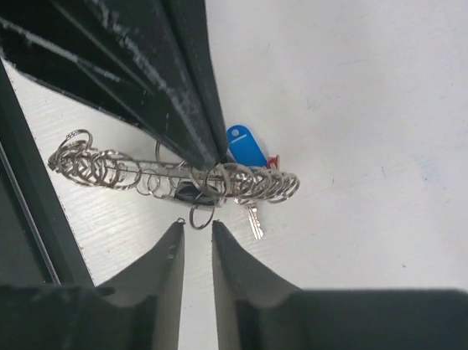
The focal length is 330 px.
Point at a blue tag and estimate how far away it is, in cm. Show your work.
Location: (247, 153)
Edges: (233, 155), (256, 142)
Span in the image = sqrt((256 - 233)^2 + (155 - 142)^2) = 26 px
Real span: about 2.1 cm
Distance = focal length * real span / span in the image = 330 * 2.1 / 26 = 26.7 cm
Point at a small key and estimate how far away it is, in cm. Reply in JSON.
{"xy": [252, 208], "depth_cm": 27.9}
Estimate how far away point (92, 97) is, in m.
0.11
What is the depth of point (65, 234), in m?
0.28
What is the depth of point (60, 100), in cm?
27.2
